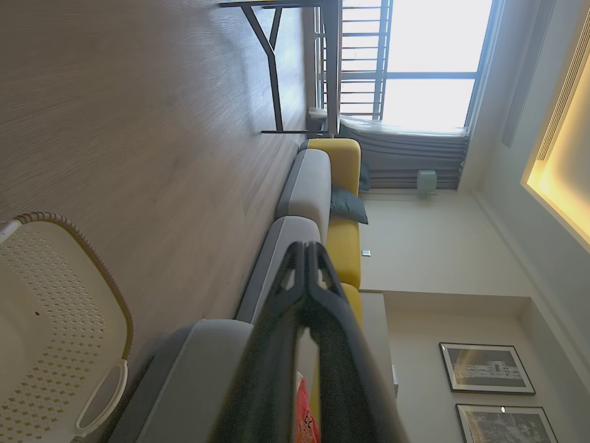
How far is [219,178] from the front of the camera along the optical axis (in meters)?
1.212

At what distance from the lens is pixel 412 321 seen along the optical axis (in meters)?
2.661

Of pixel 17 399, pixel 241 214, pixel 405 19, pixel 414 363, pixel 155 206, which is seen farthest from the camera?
pixel 405 19

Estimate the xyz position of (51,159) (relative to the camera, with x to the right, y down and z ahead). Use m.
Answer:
(-0.422, -0.108, 0.530)

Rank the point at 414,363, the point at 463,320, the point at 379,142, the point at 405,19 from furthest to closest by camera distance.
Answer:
the point at 379,142 → the point at 405,19 → the point at 463,320 → the point at 414,363

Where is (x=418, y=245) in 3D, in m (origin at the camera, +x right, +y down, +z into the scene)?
(1.263, 0.249, 3.020)

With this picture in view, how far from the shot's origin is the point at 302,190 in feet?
7.256

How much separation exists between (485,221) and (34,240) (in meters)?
3.867

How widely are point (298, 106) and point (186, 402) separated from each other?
274.2cm

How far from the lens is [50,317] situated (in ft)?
1.670

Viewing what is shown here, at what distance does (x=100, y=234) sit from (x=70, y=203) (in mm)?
96

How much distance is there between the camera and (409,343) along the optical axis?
2490mm

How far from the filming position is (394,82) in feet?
11.484

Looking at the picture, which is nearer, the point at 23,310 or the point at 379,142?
the point at 23,310

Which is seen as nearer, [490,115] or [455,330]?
[455,330]

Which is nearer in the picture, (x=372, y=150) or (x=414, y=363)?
(x=414, y=363)

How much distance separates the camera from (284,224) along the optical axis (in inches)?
73.75

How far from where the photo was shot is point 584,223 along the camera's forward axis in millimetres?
2141

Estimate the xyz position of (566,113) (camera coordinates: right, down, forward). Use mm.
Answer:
(2318, -923, 2325)

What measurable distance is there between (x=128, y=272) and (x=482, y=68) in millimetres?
3912

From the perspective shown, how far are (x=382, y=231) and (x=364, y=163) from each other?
3.425 feet

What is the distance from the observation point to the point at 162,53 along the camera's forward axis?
2.676ft

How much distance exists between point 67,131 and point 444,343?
2802 mm
